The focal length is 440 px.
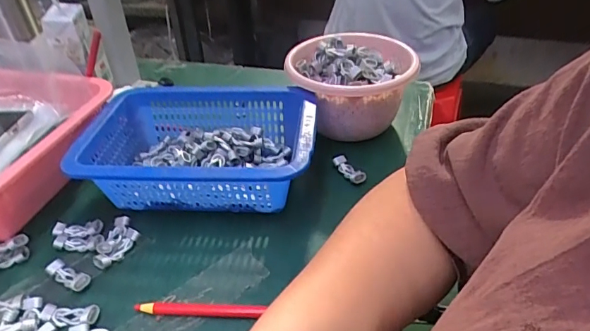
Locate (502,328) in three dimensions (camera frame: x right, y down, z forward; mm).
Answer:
(88, 70, 188)

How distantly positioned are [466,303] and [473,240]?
2.71 inches

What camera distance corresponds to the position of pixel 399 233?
11.61 inches

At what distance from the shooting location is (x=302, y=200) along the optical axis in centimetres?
44.8

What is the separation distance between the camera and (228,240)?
405mm

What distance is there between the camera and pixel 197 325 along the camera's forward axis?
33.9cm

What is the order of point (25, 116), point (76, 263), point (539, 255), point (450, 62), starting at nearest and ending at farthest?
point (539, 255)
point (76, 263)
point (25, 116)
point (450, 62)

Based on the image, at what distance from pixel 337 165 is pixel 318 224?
82mm

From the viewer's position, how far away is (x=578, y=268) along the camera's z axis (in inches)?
6.85

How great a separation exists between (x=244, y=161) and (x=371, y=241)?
20.1 cm

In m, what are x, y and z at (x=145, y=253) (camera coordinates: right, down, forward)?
(-0.136, 0.080, 0.400)

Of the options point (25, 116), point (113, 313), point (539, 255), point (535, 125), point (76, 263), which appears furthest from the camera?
point (25, 116)

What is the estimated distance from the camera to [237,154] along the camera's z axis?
45.0 cm

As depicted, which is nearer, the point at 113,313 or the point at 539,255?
the point at 539,255

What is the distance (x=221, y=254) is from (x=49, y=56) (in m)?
0.345

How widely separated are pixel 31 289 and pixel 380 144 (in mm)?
373

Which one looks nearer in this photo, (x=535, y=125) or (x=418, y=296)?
(x=535, y=125)

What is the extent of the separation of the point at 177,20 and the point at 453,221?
134.8cm

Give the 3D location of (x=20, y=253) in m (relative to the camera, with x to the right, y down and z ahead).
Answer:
(-0.245, 0.079, 0.396)

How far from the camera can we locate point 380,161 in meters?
0.486

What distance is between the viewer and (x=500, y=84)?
196.8 centimetres

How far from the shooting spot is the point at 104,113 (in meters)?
0.443

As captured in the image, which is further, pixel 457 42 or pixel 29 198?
pixel 457 42
